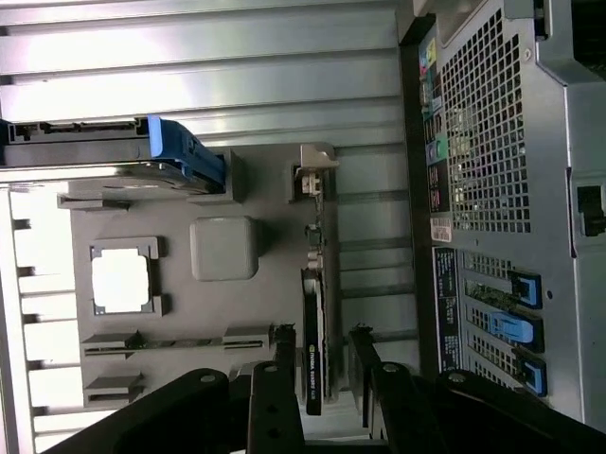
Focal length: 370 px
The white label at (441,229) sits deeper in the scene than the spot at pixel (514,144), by 9.7 cm.
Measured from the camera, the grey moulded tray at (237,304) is 30.7 cm away.
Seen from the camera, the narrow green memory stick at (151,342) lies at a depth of 29.6 cm.
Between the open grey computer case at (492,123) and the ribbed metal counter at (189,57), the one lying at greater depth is the ribbed metal counter.
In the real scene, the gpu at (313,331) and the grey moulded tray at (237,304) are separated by 9.5 cm, point to point.
